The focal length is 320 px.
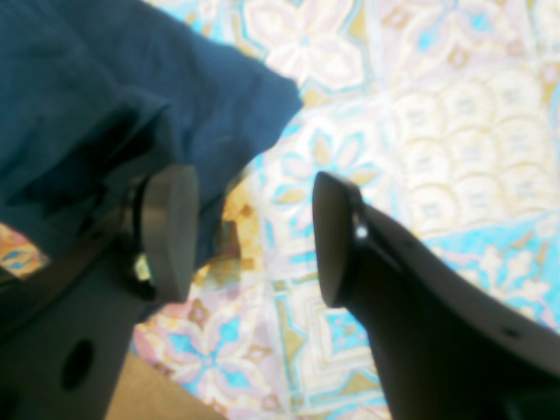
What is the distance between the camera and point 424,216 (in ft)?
0.658

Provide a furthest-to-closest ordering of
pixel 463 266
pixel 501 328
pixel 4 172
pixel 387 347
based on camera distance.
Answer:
pixel 463 266
pixel 4 172
pixel 387 347
pixel 501 328

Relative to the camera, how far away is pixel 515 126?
203 millimetres

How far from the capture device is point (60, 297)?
0.190ft

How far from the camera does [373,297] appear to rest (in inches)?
3.28

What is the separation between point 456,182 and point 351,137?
0.068m

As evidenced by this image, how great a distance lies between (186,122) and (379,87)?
0.377 ft

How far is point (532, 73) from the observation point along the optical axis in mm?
203

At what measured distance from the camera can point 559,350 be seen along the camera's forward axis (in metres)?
0.051

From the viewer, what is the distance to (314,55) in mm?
192

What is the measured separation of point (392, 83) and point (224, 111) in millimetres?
101

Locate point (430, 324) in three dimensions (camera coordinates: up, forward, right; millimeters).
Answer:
(-22, 65, 29)

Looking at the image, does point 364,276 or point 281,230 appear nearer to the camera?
point 364,276

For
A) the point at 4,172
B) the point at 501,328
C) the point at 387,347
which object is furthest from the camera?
the point at 4,172

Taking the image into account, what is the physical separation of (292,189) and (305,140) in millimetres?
30

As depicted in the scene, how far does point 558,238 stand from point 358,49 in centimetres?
16.5

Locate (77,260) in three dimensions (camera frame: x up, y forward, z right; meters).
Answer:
(-0.012, 0.070, -0.047)

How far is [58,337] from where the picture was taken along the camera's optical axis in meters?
0.057

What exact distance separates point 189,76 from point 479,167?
0.590ft

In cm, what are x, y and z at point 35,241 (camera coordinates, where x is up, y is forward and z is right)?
(-1.7, 15.7, -13.0)

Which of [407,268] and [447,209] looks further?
[447,209]

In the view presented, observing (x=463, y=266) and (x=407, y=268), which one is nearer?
(x=407, y=268)

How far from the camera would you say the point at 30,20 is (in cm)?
17.1
